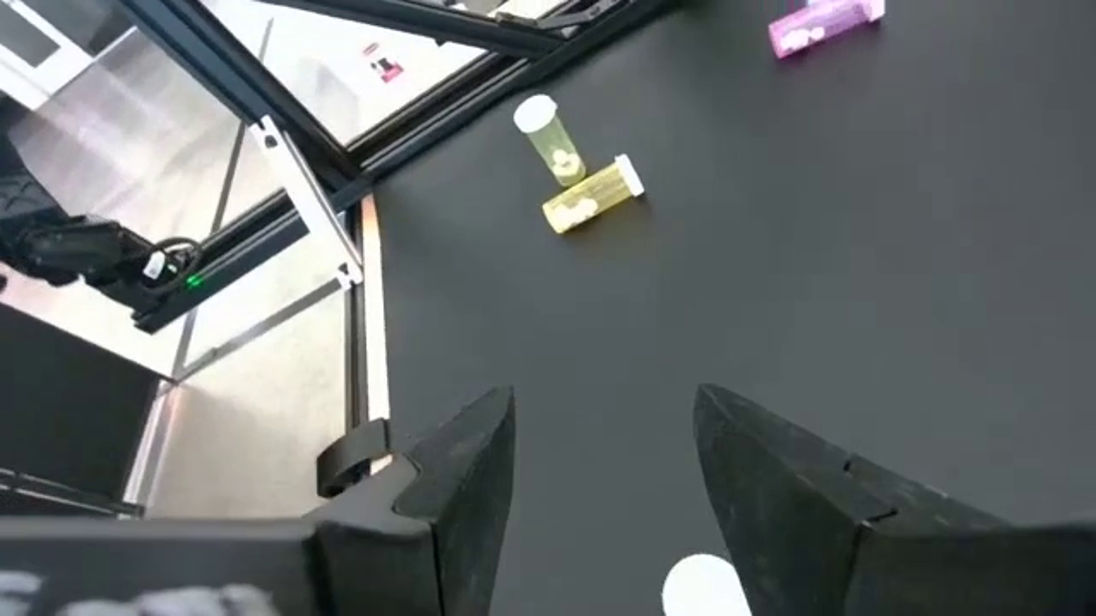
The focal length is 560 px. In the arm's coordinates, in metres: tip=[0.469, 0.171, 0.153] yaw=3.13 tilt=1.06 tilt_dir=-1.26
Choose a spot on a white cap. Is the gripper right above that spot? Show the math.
White cap: at (701, 587)
Spot straight below the gripper: (765, 555)
Offset right in the picture ≈ -0.012 m
Offset up in the picture ≈ -0.018 m
Picture right, in the arm's axes = (cos(yaw), sin(yaw)) = (cos(3.13), sin(3.13)) = (-1.000, 0.012)
Picture up, in the arm's axes = (-sin(yaw), cos(yaw)) = (-0.012, -1.000)
Move = offset right × picture right + offset up × picture up = -0.012 × (-1.000, 0.012) + (-0.018) × (-0.012, -1.000) = (0.012, 0.018) m
New position = tip + move = (0.469, 0.171) + (0.012, 0.018) = (0.481, 0.189) m
Length of the move = √(0.012² + 0.018²) = 0.022 m
Lined up (within 0.02 m)? 0.022 ≥ 0.02, so no
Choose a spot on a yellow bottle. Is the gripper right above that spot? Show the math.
Yellow bottle: at (591, 192)
Spot straight below the gripper: (765, 555)
Offset right in the picture ≈ -0.058 m
Offset up in the picture ≈ 0.219 m
Picture right, in the arm's axes = (cos(yaw), sin(yaw)) = (cos(3.13), sin(3.13)) = (-1.000, 0.012)
Picture up, in the arm's axes = (-sin(yaw), cos(yaw)) = (-0.012, -1.000)
Move = offset right × picture right + offset up × picture up = -0.058 × (-1.000, 0.012) + 0.219 × (-0.012, -1.000) = (0.055, -0.220) m
New position = tip + move = (0.469, 0.171) + (0.055, -0.220) = (0.524, -0.049) m
Length of the move = √(0.055² + (-0.220)²) = 0.227 m
Lined up (within 0.02 m)? 0.227 ≥ 0.02, so no
